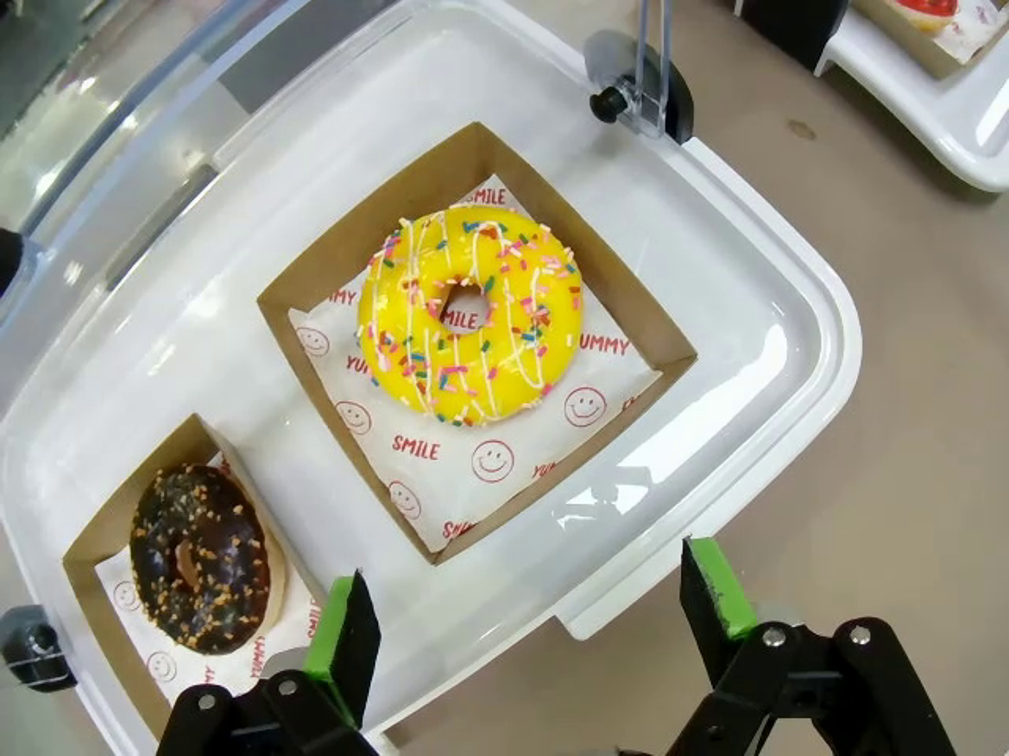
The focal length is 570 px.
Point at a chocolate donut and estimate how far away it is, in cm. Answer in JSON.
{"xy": [205, 567], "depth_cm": 21.6}
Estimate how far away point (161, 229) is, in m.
0.278
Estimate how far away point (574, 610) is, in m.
0.211
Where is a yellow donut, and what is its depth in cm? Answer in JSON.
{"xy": [470, 378], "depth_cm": 21.6}
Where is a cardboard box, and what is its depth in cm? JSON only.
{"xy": [470, 156], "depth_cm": 24.3}
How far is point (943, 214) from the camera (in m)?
0.231
